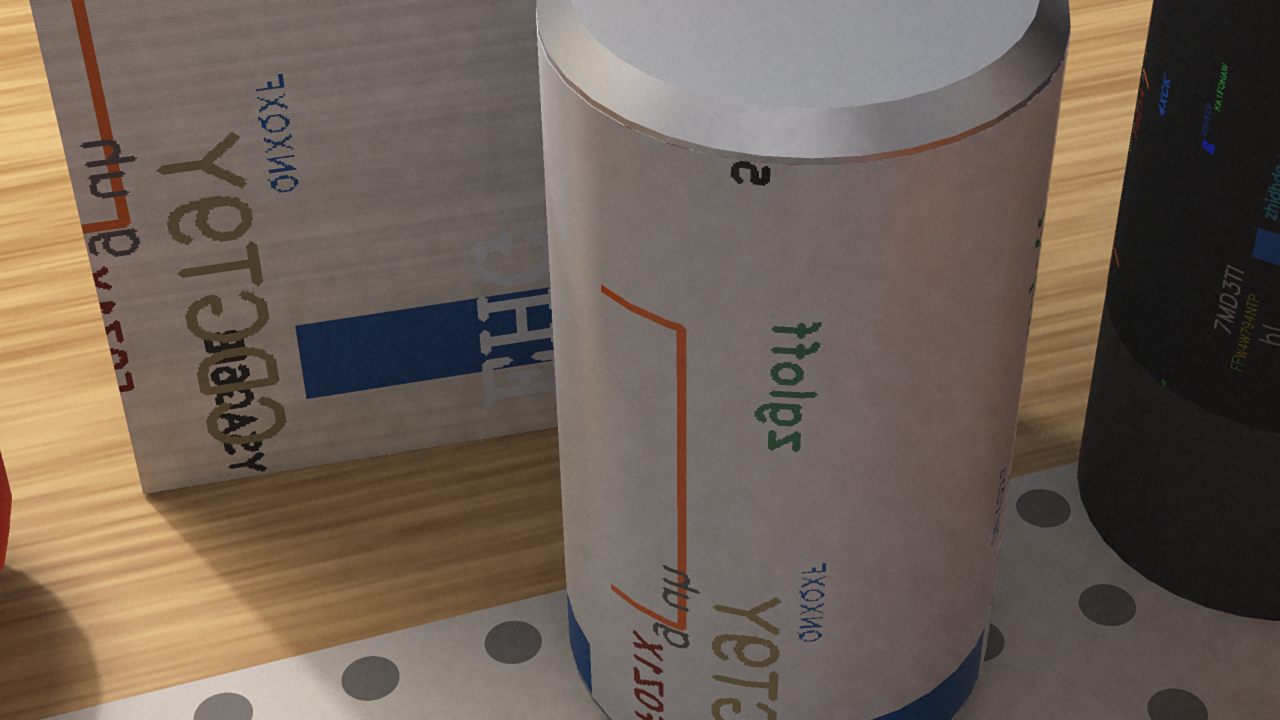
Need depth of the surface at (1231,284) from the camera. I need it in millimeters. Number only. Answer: 312
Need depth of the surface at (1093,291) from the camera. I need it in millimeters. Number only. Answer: 412
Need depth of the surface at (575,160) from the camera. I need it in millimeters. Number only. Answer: 264
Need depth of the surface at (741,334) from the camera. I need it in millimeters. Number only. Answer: 264
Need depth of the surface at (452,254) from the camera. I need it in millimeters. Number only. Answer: 355
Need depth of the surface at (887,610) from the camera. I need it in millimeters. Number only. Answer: 298
